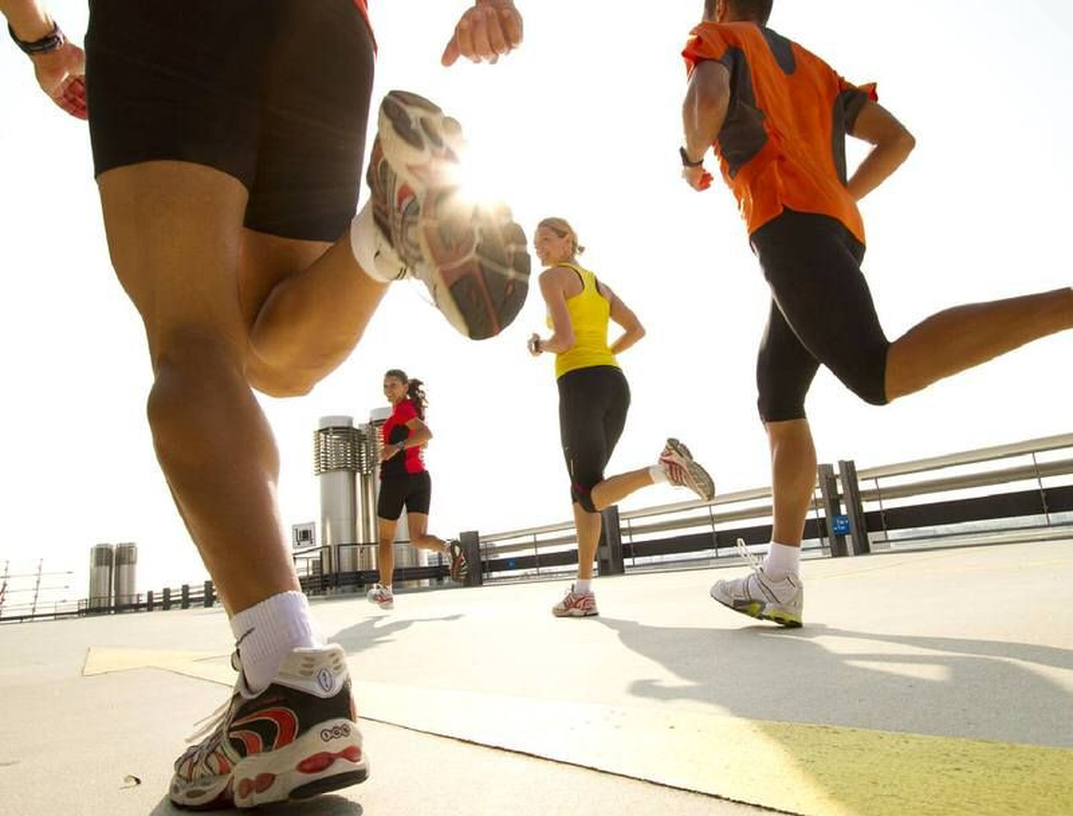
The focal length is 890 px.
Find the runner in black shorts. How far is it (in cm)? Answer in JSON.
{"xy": [593, 397], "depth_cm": 344.6}
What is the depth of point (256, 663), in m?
1.129
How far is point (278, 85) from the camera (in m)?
1.473
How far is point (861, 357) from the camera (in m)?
1.936
